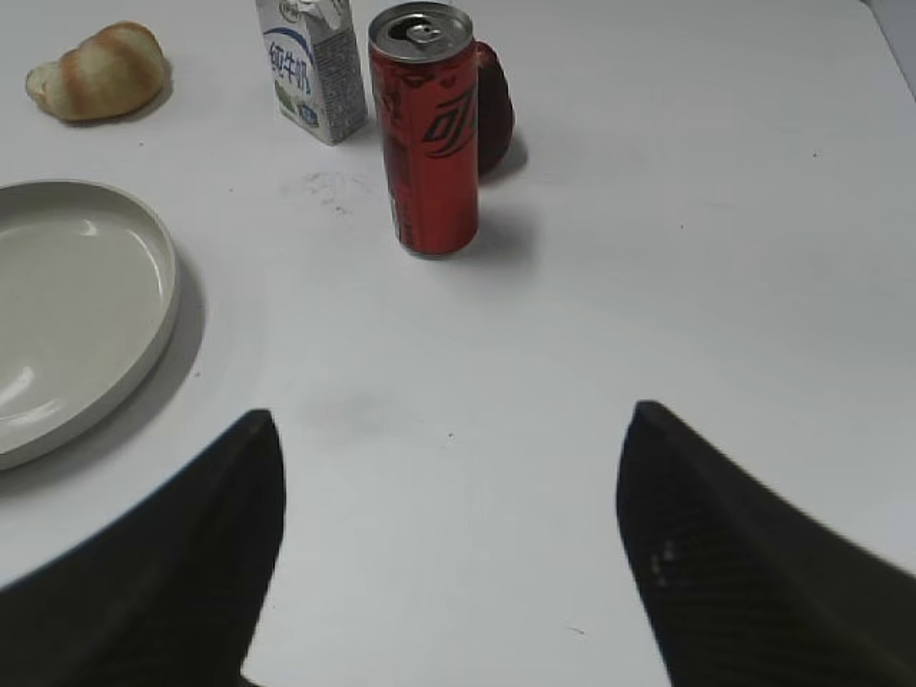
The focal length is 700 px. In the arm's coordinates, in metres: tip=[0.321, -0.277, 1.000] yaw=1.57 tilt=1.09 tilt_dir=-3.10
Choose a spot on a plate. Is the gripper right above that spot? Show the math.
Plate: at (86, 307)
Where the gripper would land: below the picture
Error right in the picture ≈ -0.229 m
Error up in the picture ≈ 0.213 m
Picture right, in the arm's axes = (cos(yaw), sin(yaw)) = (cos(1.57), sin(1.57)) = (0.001, 1.000)
Picture up, in the arm's axes = (-sin(yaw), cos(yaw)) = (-1.000, 0.001)
Move = error right * picture right + error up * picture up = -0.229 * (0.001, 1.000) + 0.213 * (-1.000, 0.001) = (-0.213, -0.229) m
Target = tip + move = (0.321, -0.277) + (-0.213, -0.229) = (0.108, -0.506) m
Length of the move = sqrt((-0.213)^2 + (-0.229)^2) = 0.313 m
Lined up (within 0.02 m)? 0.313 >= 0.02, so no
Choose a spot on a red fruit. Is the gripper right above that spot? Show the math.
Red fruit: at (490, 108)
Where the gripper would land: below the picture
Error right in the picture ≈ 0.017 m
Error up in the picture ≈ 0.326 m
Picture right, in the arm's axes = (cos(yaw), sin(yaw)) = (cos(1.57), sin(1.57)) = (0.001, 1.000)
Picture up, in the arm's axes = (-sin(yaw), cos(yaw)) = (-1.000, 0.001)
Move = error right * picture right + error up * picture up = 0.017 * (0.001, 1.000) + 0.326 * (-1.000, 0.001) = (-0.326, 0.017) m
Target = tip + move = (0.321, -0.277) + (-0.326, 0.017) = (-0.005, -0.260) m
Length of the move = sqrt((-0.326)^2 + 0.017^2) = 0.326 m
Lined up (within 0.02 m)? 0.326 >= 0.02, so no
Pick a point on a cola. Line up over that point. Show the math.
Cola: at (425, 129)
Where the gripper would land: below the picture
Error right in the picture ≈ -0.018 m
Error up in the picture ≈ 0.245 m
Picture right, in the arm's axes = (cos(yaw), sin(yaw)) = (cos(1.57), sin(1.57)) = (0.001, 1.000)
Picture up, in the arm's axes = (-sin(yaw), cos(yaw)) = (-1.000, 0.001)
Move = error right * picture right + error up * picture up = -0.018 * (0.001, 1.000) + 0.245 * (-1.000, 0.001) = (-0.245, -0.018) m
Target = tip + move = (0.321, -0.277) + (-0.245, -0.018) = (0.076, -0.295) m
Length of the move = sqrt((-0.245)^2 + (-0.018)^2) = 0.246 m
Lined up already (within 0.02 m)? 0.246 >= 0.02, so no
